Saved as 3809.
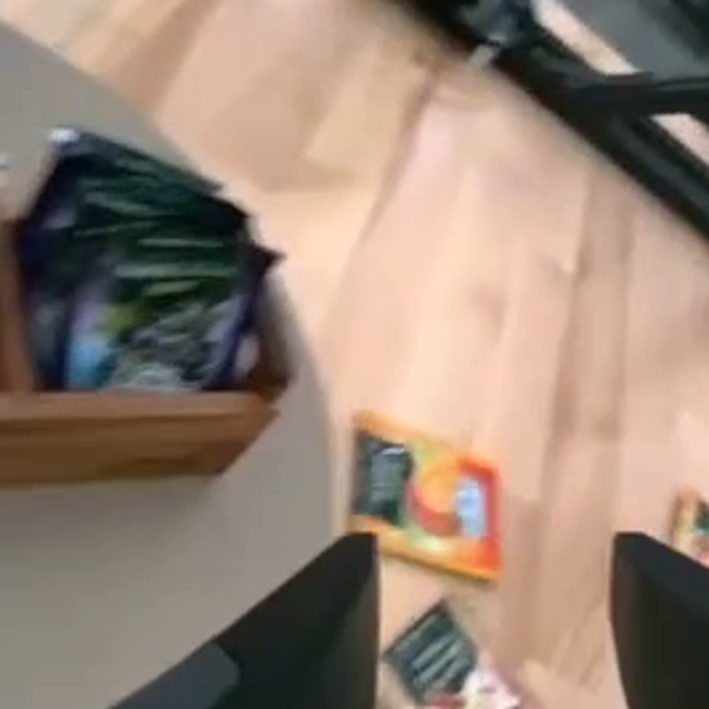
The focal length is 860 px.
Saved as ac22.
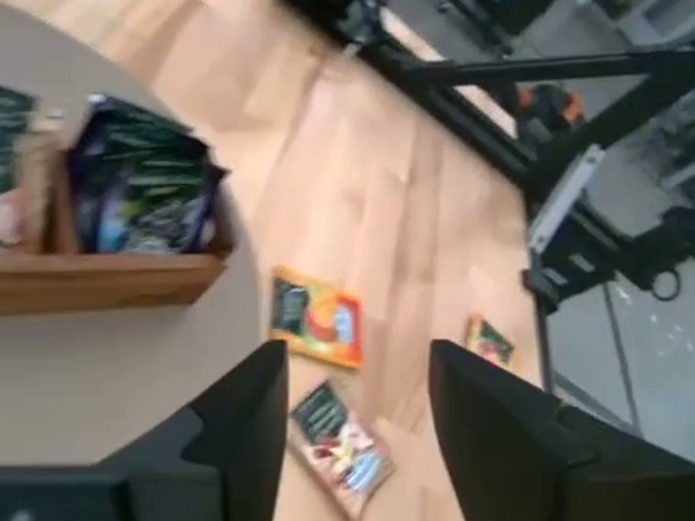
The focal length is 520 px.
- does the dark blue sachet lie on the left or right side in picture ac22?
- left
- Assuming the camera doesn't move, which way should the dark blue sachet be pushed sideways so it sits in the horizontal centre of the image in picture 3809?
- right
